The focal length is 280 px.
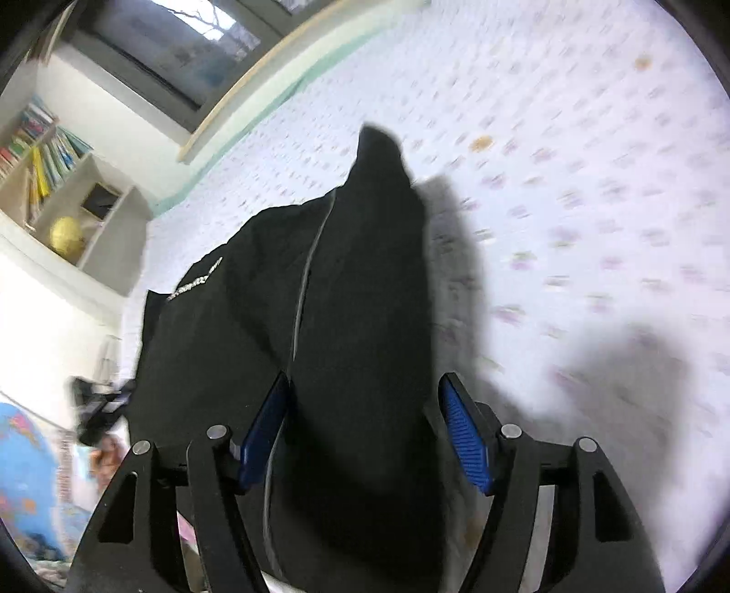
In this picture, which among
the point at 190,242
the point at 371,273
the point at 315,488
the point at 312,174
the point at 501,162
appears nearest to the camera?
the point at 315,488

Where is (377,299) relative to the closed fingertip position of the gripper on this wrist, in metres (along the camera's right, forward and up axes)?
(0.005, 0.002, 0.039)

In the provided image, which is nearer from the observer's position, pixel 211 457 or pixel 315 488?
pixel 211 457

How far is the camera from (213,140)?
0.832 m

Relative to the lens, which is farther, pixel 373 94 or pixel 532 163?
pixel 373 94

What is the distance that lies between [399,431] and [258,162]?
680 mm

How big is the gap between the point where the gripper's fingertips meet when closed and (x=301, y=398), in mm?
31

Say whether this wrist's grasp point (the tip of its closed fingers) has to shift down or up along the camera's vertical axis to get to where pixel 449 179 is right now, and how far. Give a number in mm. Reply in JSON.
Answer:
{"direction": "up", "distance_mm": 149}

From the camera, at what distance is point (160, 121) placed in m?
0.717

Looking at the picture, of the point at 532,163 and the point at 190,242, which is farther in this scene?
the point at 190,242

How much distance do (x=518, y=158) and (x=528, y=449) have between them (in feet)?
0.726

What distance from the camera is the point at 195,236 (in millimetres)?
622

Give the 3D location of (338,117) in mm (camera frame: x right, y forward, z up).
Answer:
(-48, 445, 354)

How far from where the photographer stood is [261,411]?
0.091 metres

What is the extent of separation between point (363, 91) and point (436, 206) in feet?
1.332

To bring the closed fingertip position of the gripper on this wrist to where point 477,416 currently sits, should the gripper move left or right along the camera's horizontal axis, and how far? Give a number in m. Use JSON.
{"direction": "right", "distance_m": 0.038}

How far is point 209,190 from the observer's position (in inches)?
29.29

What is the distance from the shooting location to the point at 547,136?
6.70 inches

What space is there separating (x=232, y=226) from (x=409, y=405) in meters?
0.510

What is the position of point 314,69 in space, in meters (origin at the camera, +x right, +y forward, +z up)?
(-0.152, 0.628, 0.723)

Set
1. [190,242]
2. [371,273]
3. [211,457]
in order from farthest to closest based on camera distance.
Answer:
[190,242], [371,273], [211,457]

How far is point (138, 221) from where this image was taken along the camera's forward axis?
1.082m

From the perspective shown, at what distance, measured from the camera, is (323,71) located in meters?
0.615

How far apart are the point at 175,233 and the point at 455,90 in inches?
37.56

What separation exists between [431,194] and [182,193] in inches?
45.36

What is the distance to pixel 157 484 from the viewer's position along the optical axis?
0.051 meters

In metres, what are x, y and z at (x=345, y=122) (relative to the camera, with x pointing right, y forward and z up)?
(-0.031, 0.413, 0.315)
